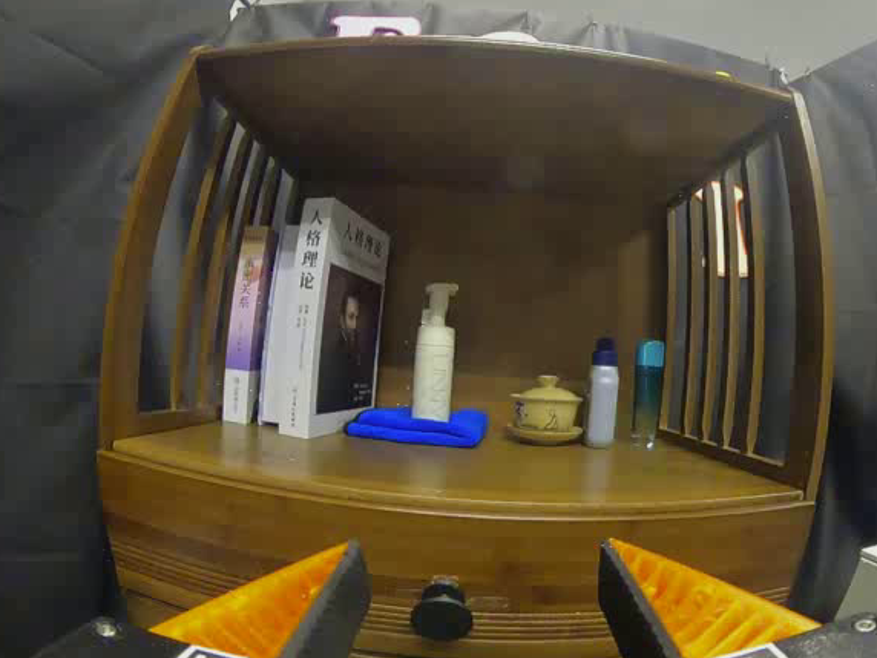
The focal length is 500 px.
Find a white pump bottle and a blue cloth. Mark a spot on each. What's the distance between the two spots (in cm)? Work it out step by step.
White pump bottle: at (433, 336), depth ≈ 55.6 cm
Blue cloth: at (385, 425), depth ≈ 49.5 cm
Gap in the image plane ≈ 11.2 cm
Depth gap = 55.6 − 49.5 = 6.1 cm
Total distance = √(gap in the image plane² + depth gap²) = √(11.2² + 6.1²) = 12.8 cm
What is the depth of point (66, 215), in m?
0.677
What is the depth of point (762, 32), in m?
1.565
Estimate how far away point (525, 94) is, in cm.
40.1
